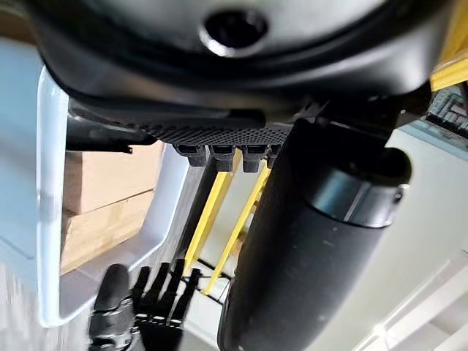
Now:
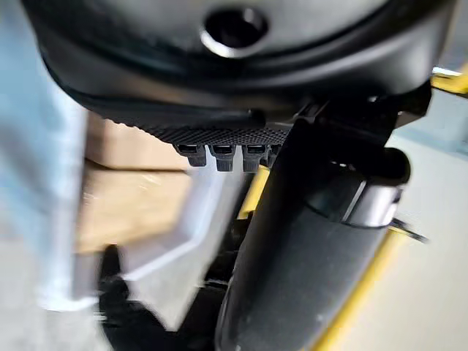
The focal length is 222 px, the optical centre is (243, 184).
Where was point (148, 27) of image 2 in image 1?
on the gripper
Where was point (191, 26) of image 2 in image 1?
on the gripper
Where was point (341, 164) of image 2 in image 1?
on the gripper
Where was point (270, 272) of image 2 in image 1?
on the gripper
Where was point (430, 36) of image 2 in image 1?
on the gripper
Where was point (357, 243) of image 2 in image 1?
on the gripper
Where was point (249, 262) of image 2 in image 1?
on the gripper
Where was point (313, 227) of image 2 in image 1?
on the gripper
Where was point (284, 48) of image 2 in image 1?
on the gripper
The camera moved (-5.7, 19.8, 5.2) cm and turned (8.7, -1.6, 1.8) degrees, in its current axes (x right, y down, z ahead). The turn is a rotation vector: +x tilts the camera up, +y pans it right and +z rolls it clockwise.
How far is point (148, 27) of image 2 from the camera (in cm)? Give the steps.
Match in image 1: it moves with the camera, so can't triangulate
Estimated depth ≈ 4.1 cm
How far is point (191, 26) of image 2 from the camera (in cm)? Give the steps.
Match in image 1: it moves with the camera, so can't triangulate
Estimated depth ≈ 4.1 cm
